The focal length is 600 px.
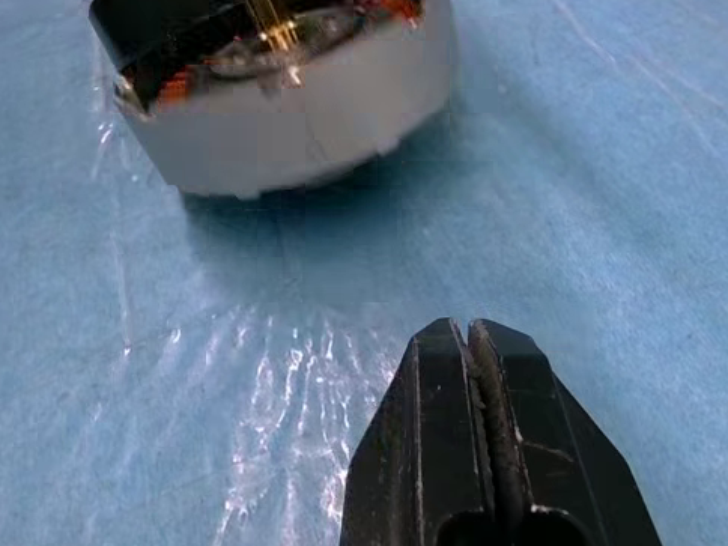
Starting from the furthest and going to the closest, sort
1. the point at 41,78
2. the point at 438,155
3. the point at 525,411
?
the point at 41,78, the point at 438,155, the point at 525,411

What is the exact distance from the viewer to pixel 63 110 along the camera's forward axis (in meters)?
0.21

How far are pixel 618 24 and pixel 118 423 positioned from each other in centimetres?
19.2

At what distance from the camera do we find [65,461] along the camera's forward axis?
12.5cm

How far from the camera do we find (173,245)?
15.9cm

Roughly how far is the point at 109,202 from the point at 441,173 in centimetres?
9.5

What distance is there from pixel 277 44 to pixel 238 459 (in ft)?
0.28

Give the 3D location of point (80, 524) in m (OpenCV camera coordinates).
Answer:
(-0.054, 0.048, 0.116)

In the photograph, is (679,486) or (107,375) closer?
(679,486)

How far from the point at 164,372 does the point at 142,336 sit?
0.01 meters

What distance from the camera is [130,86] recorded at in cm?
13.9

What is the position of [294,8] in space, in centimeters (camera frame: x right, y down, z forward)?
(-1.4, -5.5, 12.6)

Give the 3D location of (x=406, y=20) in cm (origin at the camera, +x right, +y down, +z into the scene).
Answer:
(0.9, -5.5, 13.1)

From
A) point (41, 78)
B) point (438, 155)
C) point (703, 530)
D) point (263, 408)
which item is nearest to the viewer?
point (703, 530)

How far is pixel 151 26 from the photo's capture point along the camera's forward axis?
0.13 metres

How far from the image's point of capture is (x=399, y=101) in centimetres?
13.5

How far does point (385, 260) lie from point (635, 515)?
0.09 meters

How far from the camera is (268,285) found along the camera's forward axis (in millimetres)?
146

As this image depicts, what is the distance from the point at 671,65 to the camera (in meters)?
0.18

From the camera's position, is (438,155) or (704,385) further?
(438,155)

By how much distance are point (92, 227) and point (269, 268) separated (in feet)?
0.18

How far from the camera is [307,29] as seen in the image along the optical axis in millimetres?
127

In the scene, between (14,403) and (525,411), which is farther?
(14,403)
